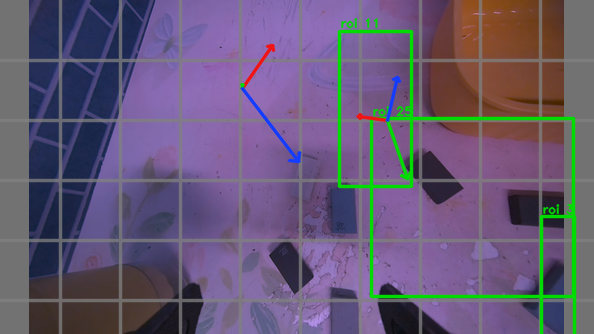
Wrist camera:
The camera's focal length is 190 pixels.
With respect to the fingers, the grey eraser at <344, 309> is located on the right.
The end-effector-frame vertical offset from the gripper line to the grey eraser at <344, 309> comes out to 3.8 in down.
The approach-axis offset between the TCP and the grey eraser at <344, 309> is 1.6 in.
